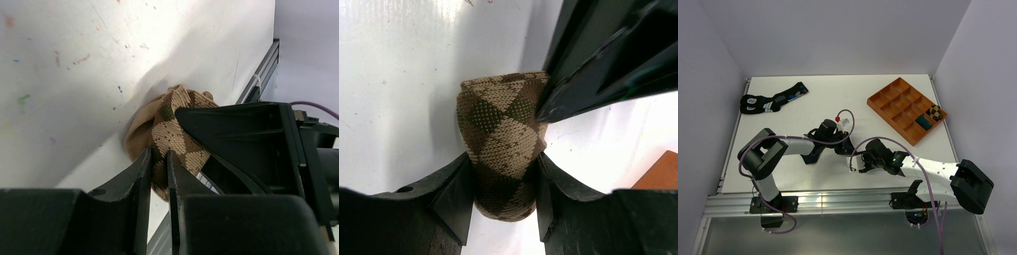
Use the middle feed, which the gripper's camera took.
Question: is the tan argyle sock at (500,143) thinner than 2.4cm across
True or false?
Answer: false

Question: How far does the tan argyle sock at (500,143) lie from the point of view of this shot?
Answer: 10.6cm

